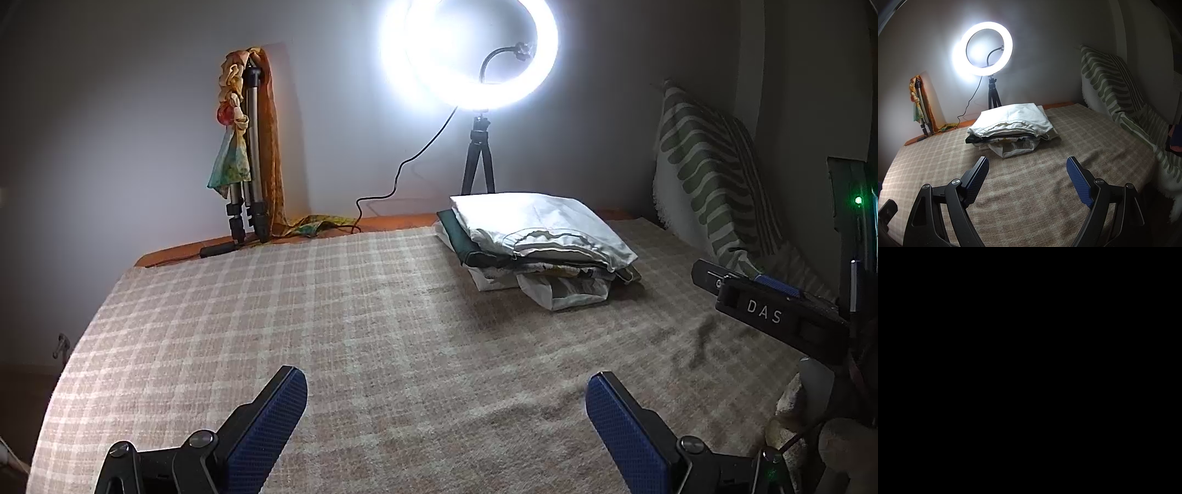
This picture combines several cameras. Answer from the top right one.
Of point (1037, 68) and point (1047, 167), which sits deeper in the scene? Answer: Point (1037, 68)
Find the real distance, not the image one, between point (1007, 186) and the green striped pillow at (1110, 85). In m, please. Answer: Approximately 0.670m
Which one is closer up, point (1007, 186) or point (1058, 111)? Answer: Point (1007, 186)
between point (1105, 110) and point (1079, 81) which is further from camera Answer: Point (1079, 81)
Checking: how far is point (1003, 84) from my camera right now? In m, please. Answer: Approximately 0.552m
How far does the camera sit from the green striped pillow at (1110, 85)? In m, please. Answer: Approximately 0.491m
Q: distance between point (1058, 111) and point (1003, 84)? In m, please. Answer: Approximately 0.308m
